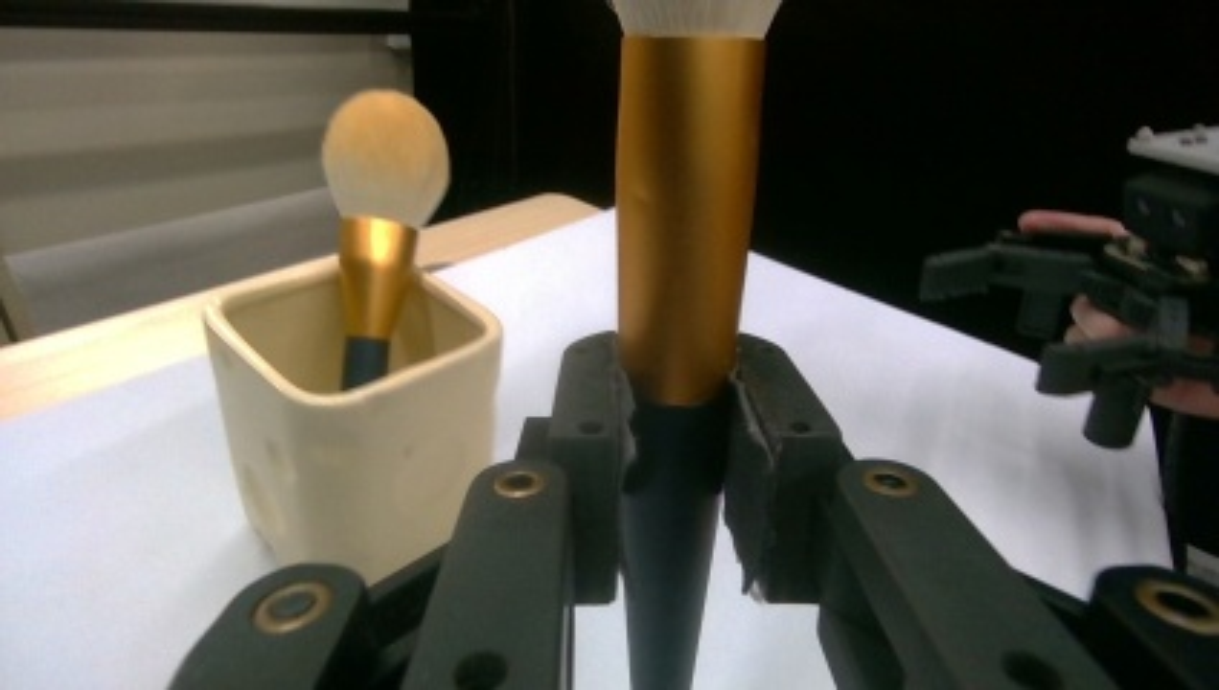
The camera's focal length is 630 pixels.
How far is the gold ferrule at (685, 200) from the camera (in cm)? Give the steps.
Physical size ≈ 4.6 cm
Edge pixels: (674, 404), (694, 39)
Size in the image = √((694 − 674)² + (404 − 39)²) = 366 px
Distance from the camera = focal length × physical size ÷ size in the image = 630 × 4.6 ÷ 366 = 7.9 cm
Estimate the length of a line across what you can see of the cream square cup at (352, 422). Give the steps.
Physical size ≈ 9.4 cm
Edge pixels: (223, 412), (492, 433)
Size in the image = √((492 − 223)² + (433 − 412)²) = 270 px
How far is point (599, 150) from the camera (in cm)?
129.2
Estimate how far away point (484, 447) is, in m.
0.249
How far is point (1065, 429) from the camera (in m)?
0.446
